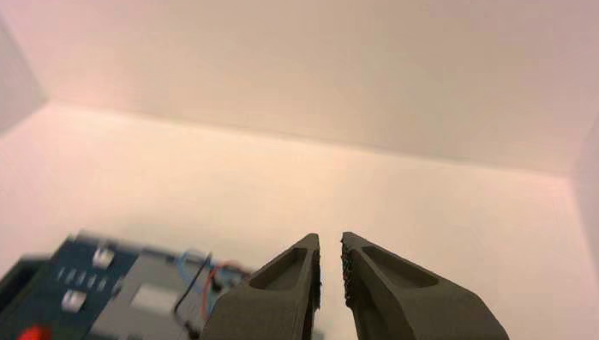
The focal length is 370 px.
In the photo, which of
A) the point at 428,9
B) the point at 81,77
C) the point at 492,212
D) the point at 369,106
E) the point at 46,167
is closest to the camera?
the point at 428,9

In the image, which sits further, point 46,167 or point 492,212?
point 46,167

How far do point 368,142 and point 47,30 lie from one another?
25.89 inches

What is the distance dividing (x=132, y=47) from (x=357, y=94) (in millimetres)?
427

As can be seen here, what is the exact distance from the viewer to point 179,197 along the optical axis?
24.54 inches

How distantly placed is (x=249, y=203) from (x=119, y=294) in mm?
245

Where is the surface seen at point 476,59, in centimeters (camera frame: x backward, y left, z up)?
(-53.1, -26.0, 16.1)

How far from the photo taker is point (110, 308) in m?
0.397

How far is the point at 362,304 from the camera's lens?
112 millimetres

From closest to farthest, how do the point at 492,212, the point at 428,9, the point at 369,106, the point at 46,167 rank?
the point at 428,9 → the point at 492,212 → the point at 369,106 → the point at 46,167

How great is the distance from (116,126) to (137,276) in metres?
0.462

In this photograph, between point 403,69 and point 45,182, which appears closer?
point 403,69

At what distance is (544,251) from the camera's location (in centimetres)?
51.1

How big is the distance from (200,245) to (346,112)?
33.5 cm

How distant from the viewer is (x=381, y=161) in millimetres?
662

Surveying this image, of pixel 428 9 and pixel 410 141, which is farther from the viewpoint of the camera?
pixel 410 141

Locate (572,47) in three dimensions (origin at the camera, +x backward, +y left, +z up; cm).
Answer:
(-48.8, -37.0, 16.6)

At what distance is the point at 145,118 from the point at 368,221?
0.535 metres

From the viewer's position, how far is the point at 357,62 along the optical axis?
58.6cm

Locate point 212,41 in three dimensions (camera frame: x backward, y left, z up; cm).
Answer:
(-63.6, 14.8, 21.9)

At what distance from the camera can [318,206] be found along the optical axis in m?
0.593

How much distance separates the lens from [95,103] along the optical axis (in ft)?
2.694

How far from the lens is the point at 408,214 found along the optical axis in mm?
572
